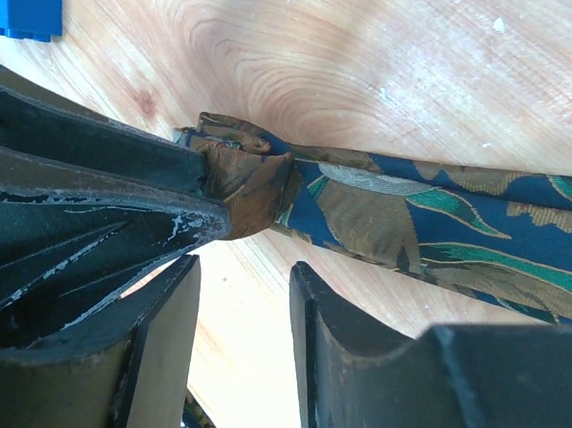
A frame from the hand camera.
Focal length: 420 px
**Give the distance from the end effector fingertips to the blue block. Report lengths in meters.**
approx. 0.191 m

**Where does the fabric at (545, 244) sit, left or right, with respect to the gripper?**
right

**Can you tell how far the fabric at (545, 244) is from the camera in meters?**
approx. 0.121 m

